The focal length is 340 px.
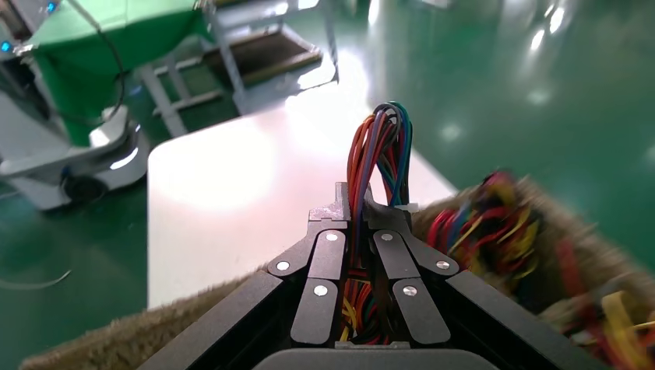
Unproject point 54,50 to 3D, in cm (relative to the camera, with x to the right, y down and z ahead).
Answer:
(-91.1, -44.9, 113.9)

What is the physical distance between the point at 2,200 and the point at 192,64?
1.69 m

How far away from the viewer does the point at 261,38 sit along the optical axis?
2.11m

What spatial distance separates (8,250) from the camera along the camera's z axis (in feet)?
5.40

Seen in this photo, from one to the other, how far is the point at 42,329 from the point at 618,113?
2.79 metres

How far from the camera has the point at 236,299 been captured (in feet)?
0.29

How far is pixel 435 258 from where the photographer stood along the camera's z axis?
0.348 ft

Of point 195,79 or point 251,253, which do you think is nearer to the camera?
point 251,253

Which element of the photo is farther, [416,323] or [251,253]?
[251,253]

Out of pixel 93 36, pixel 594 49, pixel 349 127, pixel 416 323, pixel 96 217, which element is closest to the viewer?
pixel 416 323

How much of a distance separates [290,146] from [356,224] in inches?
26.07

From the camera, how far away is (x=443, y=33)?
2.72 metres

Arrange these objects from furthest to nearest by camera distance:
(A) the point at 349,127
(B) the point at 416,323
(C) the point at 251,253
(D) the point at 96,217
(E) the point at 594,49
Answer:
(E) the point at 594,49
(D) the point at 96,217
(A) the point at 349,127
(C) the point at 251,253
(B) the point at 416,323

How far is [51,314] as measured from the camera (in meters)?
1.34

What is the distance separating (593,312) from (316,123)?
27.33 inches

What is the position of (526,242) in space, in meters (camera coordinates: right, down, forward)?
(0.148, 0.043, 0.249)

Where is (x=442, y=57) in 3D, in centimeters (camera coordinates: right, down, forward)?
(82.8, -92.1, 243.5)

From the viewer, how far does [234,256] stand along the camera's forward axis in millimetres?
592

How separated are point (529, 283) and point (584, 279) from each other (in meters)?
0.04

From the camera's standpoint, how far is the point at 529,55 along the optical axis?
226.2cm

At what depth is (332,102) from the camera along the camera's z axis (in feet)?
2.90

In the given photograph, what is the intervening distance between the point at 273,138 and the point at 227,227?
0.27 metres

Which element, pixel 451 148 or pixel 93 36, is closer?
pixel 93 36
